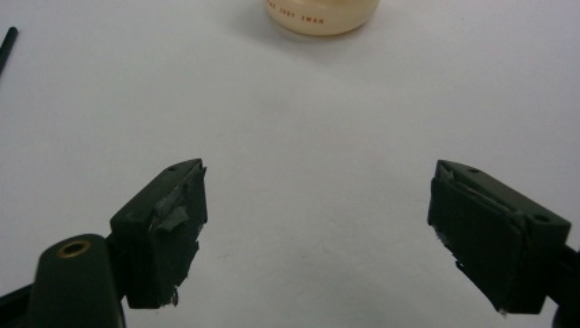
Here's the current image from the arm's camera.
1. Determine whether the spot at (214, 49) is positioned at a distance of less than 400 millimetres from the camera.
yes
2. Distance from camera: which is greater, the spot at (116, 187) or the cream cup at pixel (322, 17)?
I think the cream cup at pixel (322, 17).
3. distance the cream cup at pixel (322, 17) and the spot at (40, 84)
Roughly 223 millimetres.
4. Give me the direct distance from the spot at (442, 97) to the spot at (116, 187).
Roughly 227 millimetres in a straight line.
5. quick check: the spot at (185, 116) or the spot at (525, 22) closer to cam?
Should be the spot at (185, 116).
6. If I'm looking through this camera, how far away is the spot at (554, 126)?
Maybe 199 millimetres.
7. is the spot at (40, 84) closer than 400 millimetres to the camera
yes
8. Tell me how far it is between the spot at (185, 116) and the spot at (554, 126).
About 253 millimetres.
